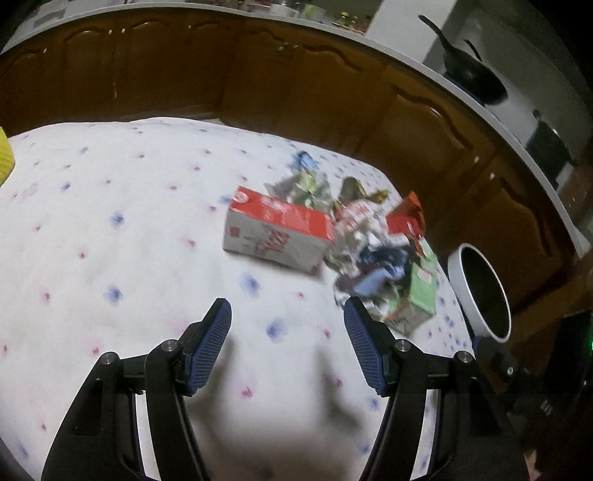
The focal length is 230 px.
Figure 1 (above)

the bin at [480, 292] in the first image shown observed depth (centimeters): 35.0
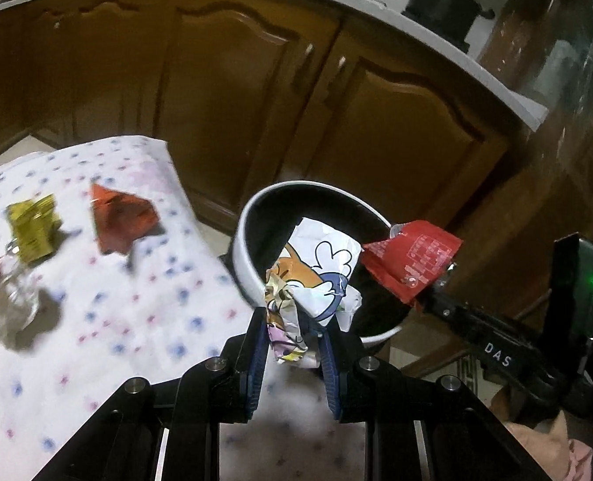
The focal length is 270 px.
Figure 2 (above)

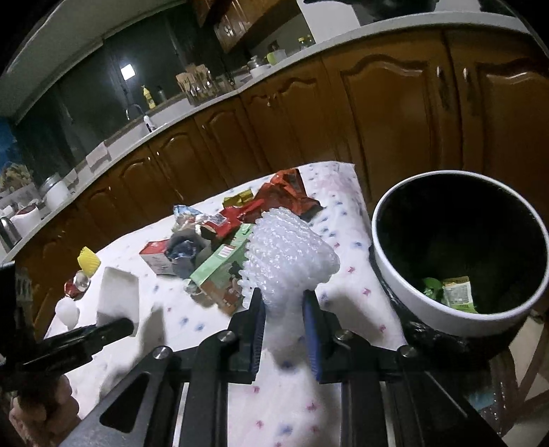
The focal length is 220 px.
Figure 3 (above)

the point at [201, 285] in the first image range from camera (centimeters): 16.1
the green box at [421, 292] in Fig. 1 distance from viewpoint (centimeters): 17.7
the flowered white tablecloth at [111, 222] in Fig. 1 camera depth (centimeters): 15.9
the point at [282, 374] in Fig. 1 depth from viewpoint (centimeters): 14.0
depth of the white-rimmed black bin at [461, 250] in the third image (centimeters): 22.8
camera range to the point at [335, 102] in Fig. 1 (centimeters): 73.2
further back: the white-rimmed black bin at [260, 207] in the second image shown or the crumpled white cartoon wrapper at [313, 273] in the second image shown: white-rimmed black bin
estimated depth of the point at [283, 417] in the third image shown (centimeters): 10.2
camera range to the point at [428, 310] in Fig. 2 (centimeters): 18.2
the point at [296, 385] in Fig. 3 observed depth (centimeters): 11.9
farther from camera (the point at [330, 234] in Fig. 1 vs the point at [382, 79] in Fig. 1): point at [382, 79] in Fig. 1
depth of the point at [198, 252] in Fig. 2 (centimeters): 22.8
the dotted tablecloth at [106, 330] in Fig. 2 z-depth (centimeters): 15.4
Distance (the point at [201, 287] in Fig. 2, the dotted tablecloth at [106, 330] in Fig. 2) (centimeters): 8.4
